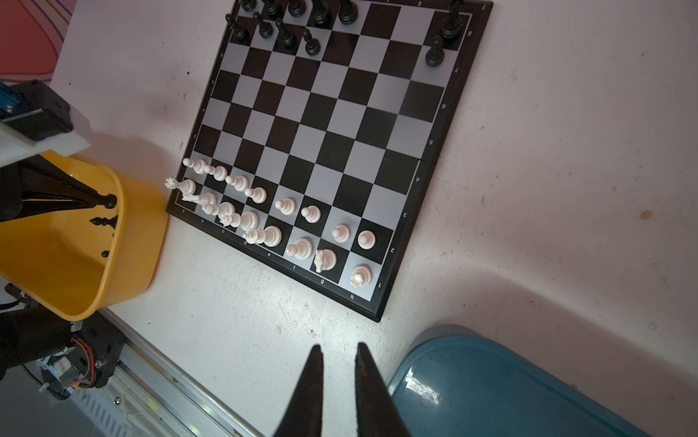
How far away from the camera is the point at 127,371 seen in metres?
0.325

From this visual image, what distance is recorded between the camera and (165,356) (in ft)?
1.017

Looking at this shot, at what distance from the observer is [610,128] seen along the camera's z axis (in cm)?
19.7

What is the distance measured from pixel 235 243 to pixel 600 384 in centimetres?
33.7

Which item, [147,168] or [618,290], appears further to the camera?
[147,168]

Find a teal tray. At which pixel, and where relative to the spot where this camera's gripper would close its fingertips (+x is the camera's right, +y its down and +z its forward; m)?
(491,386), offset (0.099, 0.049, 0.060)

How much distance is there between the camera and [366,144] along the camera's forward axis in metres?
0.236

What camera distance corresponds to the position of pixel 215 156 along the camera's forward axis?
28.7cm

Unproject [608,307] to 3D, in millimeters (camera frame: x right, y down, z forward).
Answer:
(211, 65, 189)

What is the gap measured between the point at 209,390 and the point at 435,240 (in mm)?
299

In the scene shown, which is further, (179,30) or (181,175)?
(179,30)

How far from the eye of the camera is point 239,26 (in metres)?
0.281

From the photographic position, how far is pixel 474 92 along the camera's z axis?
8.95 inches

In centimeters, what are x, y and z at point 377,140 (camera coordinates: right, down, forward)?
(3.9, -6.9, 23.3)

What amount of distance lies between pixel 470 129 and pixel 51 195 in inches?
16.94

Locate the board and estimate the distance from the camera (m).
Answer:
(331, 124), 0.248 m

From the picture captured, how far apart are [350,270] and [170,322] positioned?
0.811 ft

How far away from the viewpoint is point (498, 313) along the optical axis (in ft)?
0.685

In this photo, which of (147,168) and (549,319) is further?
(147,168)
